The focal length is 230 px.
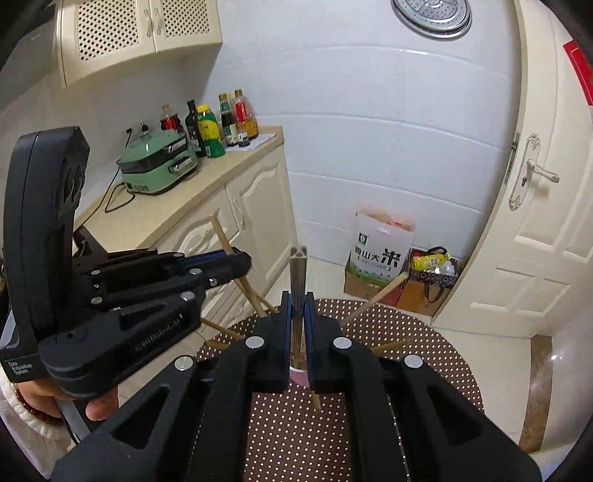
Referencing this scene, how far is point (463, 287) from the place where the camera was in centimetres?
73.6

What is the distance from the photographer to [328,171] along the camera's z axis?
0.990 metres

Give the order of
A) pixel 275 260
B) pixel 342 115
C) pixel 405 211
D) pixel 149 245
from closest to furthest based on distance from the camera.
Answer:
pixel 149 245 → pixel 342 115 → pixel 405 211 → pixel 275 260

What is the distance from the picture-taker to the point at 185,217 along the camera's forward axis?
0.635 meters

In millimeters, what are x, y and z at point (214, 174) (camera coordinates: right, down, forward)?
(-280, -233, 731)

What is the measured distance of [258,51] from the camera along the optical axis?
0.711 meters

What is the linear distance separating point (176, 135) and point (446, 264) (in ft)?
4.107

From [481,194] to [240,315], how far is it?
3.971 ft

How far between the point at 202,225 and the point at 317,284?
793 mm

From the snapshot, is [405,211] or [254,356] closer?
[254,356]

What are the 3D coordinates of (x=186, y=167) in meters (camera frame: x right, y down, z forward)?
(-0.384, -0.260, 0.709)

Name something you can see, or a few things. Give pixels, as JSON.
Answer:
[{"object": "grey metal chopstick", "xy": [297, 274]}]

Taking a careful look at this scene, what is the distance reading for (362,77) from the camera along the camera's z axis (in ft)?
2.101

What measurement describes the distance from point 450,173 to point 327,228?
699 millimetres

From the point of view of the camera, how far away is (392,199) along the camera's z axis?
36.31 inches

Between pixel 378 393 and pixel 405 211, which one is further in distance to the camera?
pixel 405 211

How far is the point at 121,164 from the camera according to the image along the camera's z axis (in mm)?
653

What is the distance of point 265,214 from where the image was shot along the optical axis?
3.386 feet
